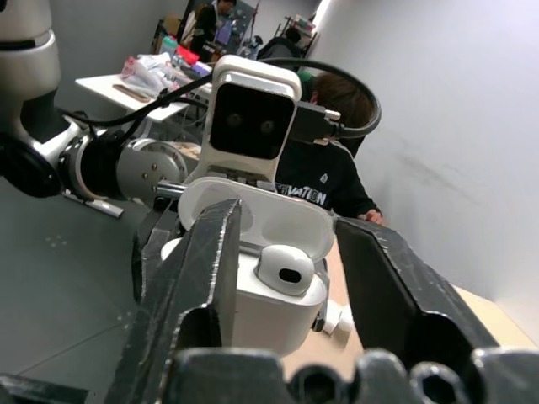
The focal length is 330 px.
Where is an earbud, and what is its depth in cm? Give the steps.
Location: (285, 268)
Edge pixels: (260, 260), (312, 278)
Size in pixels = √((312 − 260)² + (278 − 260)²) = 55 px
True size ≈ 1.8 cm
Distance from the camera = focal length × true size / size in pixels = 330 × 1.8 / 55 = 10.8 cm
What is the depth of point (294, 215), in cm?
14.9
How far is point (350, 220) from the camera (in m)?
0.090
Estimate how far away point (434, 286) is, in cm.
6.4
